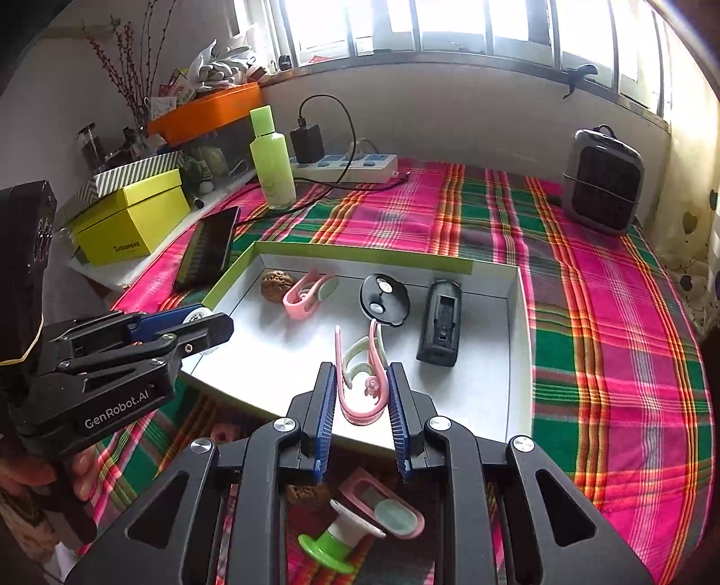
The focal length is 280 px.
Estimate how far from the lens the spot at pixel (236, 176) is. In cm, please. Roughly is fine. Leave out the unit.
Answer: 54
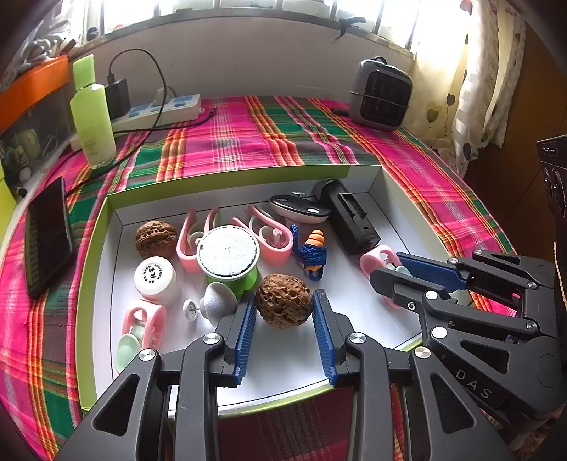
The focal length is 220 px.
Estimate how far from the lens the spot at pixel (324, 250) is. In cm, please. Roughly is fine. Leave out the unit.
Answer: 14
